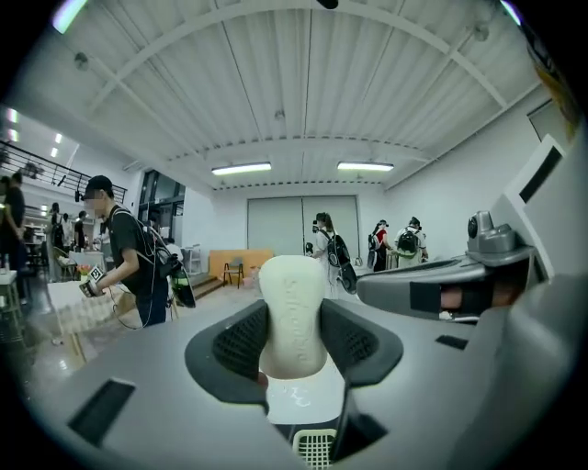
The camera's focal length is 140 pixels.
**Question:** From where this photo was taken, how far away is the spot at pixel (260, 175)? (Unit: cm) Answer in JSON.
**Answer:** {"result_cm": 381.6}

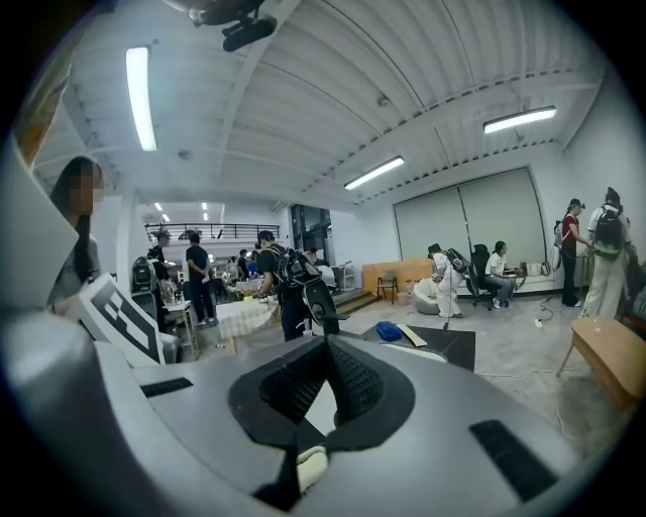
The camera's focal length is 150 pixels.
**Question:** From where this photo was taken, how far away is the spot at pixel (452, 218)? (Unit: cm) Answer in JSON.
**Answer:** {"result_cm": 312.3}

